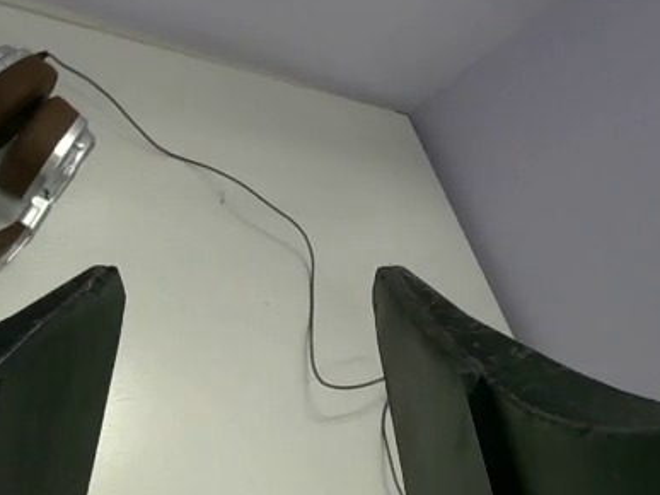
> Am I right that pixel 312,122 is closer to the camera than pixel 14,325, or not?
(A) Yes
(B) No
(B) No
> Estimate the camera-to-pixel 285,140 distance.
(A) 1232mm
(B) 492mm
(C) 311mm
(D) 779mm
(D) 779mm
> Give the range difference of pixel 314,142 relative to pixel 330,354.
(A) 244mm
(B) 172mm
(B) 172mm
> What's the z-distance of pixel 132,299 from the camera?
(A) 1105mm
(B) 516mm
(B) 516mm
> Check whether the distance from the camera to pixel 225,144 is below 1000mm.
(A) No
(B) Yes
(B) Yes
